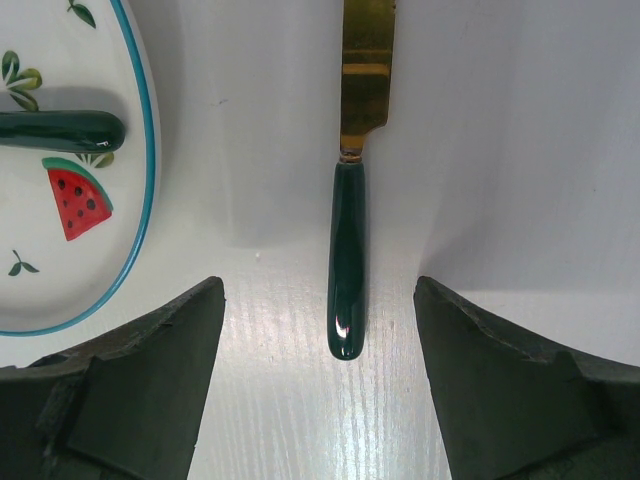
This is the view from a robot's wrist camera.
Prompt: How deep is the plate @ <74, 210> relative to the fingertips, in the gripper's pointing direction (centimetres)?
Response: ~3.3 centimetres.

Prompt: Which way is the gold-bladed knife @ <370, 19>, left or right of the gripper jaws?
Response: Right.

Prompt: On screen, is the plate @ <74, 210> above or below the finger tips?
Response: Above.

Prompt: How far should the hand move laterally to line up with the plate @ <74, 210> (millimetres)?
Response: Left: 104 millimetres.

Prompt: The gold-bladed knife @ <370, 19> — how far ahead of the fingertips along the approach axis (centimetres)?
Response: ~4.6 centimetres.

